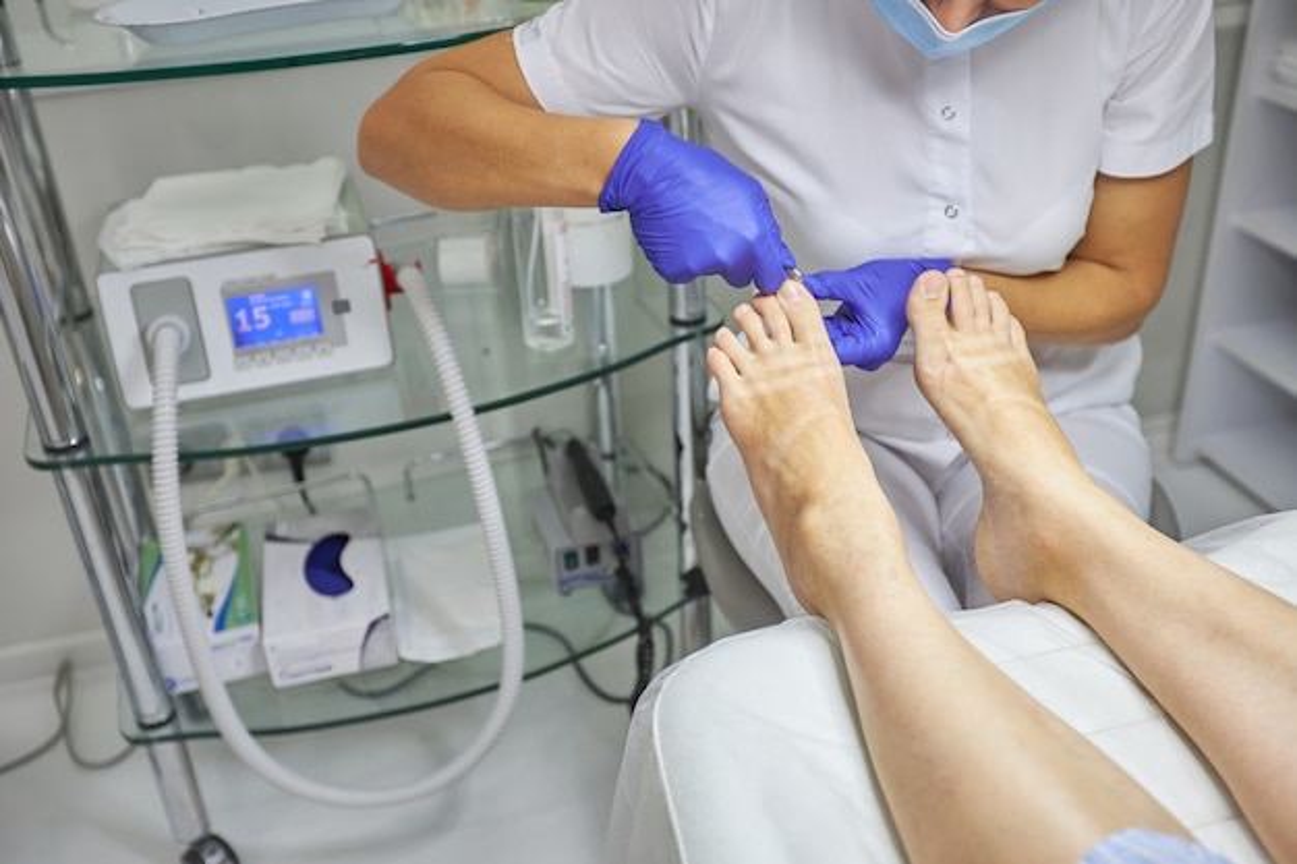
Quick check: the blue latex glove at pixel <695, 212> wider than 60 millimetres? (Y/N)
Y
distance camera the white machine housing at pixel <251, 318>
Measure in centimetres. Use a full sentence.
The distance from the camera to the white machine housing at pixel <251, 318> is 174.2 centimetres.
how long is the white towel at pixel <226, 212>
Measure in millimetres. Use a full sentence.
Judging from the image, the white towel at pixel <226, 212> is about 221 millimetres long.
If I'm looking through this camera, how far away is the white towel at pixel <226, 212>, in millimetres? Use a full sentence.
Relative to the camera, the white towel at pixel <226, 212> sits at a depth of 1758 millimetres.
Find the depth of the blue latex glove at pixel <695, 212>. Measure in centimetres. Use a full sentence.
Measured from the camera, the blue latex glove at pixel <695, 212> is 152.8 centimetres away.
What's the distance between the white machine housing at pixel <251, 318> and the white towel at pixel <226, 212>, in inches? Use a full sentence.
Taking depth into account, the white machine housing at pixel <251, 318> and the white towel at pixel <226, 212> are 4.0 inches apart.
